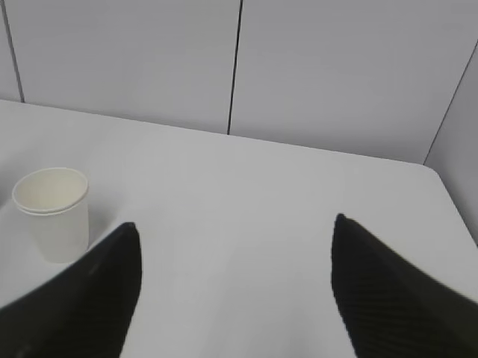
[request] What is the remaining forward travel for the fingers to reach the paper cup at (50,194) (meters)? Roughly is fine. Just the number.
[reply] 0.27
[request] Identify whether the paper cup at (50,194) is left or right of the gripper in the image.
[reply] left
